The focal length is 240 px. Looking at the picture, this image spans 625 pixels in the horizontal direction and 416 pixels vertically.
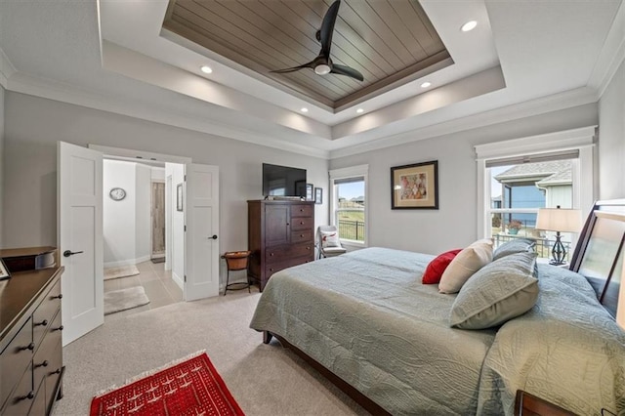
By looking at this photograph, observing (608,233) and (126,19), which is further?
(126,19)

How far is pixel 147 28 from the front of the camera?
7.11 ft

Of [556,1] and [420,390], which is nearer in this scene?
[420,390]

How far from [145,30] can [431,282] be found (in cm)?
337

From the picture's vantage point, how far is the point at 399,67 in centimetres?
300

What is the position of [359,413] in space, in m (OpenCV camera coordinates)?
(0.32, 1.37, 1.61)

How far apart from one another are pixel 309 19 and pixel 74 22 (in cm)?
181

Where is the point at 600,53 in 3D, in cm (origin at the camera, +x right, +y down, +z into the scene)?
(246, -132, 207)

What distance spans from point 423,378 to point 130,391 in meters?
2.05

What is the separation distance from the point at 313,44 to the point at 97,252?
11.0ft

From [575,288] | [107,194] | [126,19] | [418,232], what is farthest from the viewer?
[107,194]

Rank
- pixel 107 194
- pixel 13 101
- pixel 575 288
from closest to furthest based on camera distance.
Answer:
pixel 575 288 < pixel 13 101 < pixel 107 194

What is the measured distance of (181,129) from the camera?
3592 mm

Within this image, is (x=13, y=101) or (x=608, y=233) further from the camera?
(x=13, y=101)

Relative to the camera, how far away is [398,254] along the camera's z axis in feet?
10.4

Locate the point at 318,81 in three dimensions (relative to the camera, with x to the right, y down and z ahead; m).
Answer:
(0.09, -1.71, 3.27)

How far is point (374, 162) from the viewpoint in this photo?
482 cm

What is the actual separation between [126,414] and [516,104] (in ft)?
16.1

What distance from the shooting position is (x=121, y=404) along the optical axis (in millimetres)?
1661

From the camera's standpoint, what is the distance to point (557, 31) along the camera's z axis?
1.86 m

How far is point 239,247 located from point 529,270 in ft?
12.5

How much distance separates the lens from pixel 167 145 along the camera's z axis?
11.4 ft

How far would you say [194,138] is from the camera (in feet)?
12.2
